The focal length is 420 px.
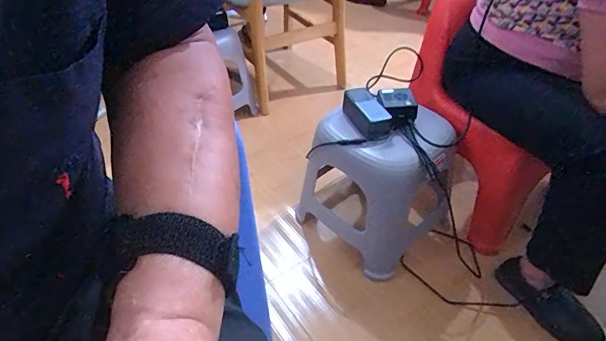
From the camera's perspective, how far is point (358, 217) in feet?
3.911

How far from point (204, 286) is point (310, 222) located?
899 mm

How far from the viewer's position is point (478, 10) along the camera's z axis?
963mm

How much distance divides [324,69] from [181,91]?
5.337 ft

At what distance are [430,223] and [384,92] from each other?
383mm

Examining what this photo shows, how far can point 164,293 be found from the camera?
186 millimetres

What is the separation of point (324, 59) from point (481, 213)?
0.992 metres

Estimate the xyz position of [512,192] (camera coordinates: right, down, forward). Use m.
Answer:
(0.511, 0.054, 1.031)

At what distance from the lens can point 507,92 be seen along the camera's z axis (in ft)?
3.133

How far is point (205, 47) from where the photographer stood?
29.1 cm

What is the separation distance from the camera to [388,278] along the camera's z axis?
96.4cm

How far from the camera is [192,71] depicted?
272mm

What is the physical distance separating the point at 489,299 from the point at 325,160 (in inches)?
20.01

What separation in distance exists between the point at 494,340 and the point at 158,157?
889 mm

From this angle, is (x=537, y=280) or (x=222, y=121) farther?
(x=537, y=280)

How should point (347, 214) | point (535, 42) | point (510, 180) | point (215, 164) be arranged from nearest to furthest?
point (215, 164)
point (535, 42)
point (510, 180)
point (347, 214)

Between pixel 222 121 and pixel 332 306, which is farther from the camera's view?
pixel 332 306

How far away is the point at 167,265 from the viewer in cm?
19.3

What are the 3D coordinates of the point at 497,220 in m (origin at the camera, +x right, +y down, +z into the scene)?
(0.495, 0.128, 1.080)

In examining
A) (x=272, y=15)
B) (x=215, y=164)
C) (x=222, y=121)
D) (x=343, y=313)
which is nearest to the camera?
(x=215, y=164)

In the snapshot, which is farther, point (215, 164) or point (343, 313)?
point (343, 313)

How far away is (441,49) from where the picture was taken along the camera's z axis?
3.598 ft

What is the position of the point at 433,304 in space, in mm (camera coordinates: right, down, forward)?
(299, 307, 973)
